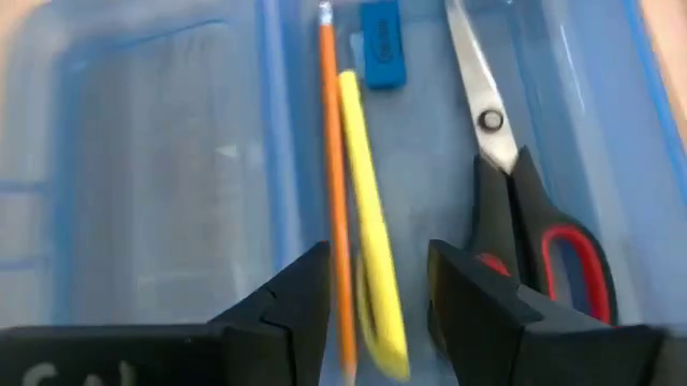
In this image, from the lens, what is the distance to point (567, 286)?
147 millimetres

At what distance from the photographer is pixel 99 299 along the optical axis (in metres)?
0.165

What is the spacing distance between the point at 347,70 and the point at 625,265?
0.151m

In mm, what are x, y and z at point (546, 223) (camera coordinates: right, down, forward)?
(83, 11, 142)

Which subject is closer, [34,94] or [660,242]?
[660,242]

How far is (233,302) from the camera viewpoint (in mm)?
160

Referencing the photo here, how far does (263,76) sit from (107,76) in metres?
0.087

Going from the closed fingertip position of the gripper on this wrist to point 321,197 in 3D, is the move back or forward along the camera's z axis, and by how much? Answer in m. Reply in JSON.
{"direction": "forward", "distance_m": 0.050}

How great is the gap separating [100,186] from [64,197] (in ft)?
0.063

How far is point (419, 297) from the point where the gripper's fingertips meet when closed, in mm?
54

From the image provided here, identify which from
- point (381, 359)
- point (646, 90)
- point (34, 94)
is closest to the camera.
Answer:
point (381, 359)

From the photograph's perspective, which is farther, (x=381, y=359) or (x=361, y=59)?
(x=361, y=59)

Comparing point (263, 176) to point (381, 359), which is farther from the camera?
point (263, 176)

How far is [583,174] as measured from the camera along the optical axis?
0.155m

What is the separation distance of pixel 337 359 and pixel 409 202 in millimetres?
74

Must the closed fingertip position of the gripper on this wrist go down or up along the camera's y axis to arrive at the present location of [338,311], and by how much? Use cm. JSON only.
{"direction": "down", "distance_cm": 2.8}

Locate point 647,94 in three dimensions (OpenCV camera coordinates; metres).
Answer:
(0.136, -0.046, 0.156)

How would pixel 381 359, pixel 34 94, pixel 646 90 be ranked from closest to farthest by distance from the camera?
pixel 381 359 → pixel 646 90 → pixel 34 94

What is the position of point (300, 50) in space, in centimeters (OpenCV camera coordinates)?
(-2.3, -7.3, 17.3)

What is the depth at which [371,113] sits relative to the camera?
17.1 cm

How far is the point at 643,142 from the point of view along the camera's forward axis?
5.94 inches

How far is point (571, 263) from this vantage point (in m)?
0.147

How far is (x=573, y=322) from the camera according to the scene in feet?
0.193

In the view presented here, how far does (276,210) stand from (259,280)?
1.30 inches

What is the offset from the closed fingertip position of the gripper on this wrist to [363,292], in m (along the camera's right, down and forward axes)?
(-0.003, 0.019, 0.031)

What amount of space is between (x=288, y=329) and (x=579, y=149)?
0.159 metres

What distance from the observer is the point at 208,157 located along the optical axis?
0.567 feet
